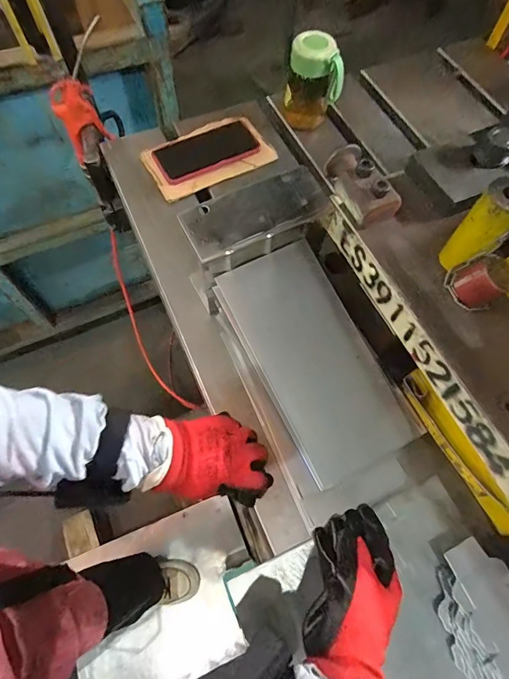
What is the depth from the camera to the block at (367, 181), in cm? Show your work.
Edge pixels: (337, 149), (386, 219)
Physical size across the line of sight ≈ 9.3 cm
Apparent size = √((386 - 337)² + (219 - 149)²) = 85 px
Focal length ≈ 400 px
Depth = focal length · physical size / apparent size = 400 · 9.3 / 85 = 43.8 cm
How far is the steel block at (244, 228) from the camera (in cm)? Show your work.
Edge pixels: (191, 247), (321, 187)
Physical size across the line of sight ≈ 16.3 cm
Apparent size = √((321 - 191)² + (247 - 187)²) = 143 px
Depth = focal length · physical size / apparent size = 400 · 16.3 / 143 = 45.6 cm
